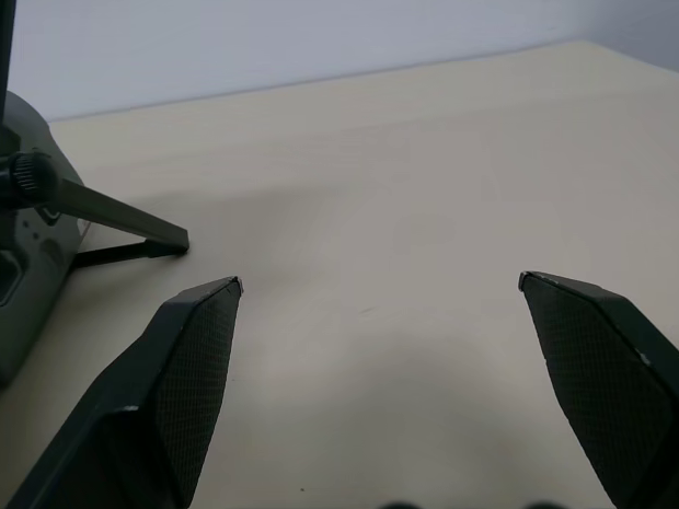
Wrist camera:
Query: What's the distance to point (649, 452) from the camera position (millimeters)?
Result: Approximately 63mm.
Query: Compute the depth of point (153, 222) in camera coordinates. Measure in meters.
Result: I'd say 0.185m.
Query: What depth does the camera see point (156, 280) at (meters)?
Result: 0.213m, roughly.
